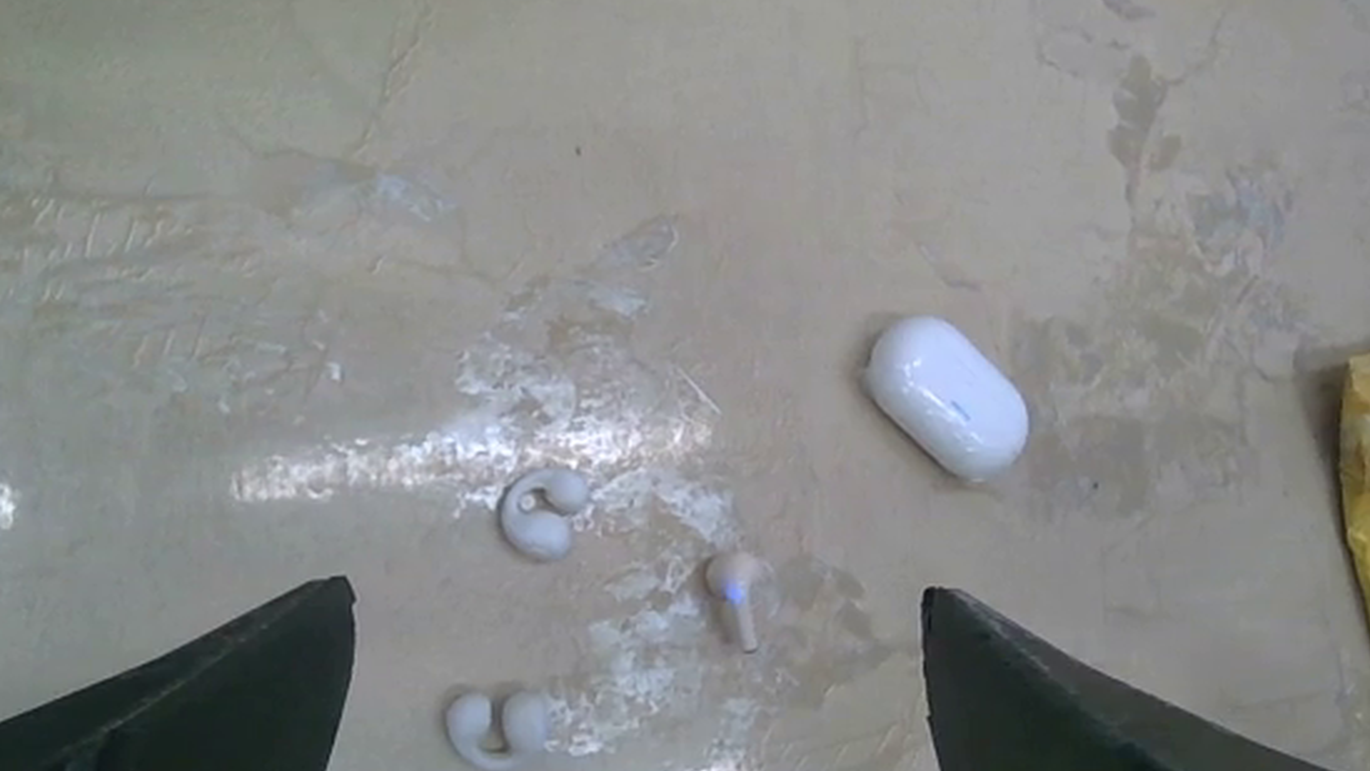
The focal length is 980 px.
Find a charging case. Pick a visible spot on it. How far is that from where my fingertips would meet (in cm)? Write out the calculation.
Where the fingertips would meet: pixel (633, 608), depth: about 14.8 cm
Charging case: pixel (949, 397), depth: about 33.5 cm
Forward = object depth - fingertip depth = 33.5 - 14.8 = 18.7 cm
Right of the fingertips: about 9.9 cm
Down from the fingertips: about -4.1 cm
Total distance = sqrt(forward^2 + right^2 + down^2) = sqrt(18.7^2 + 9.9^2 + (-4.1)^2) = 21.6 cm
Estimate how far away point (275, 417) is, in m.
0.266
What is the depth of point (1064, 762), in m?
0.093
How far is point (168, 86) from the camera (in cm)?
26.5
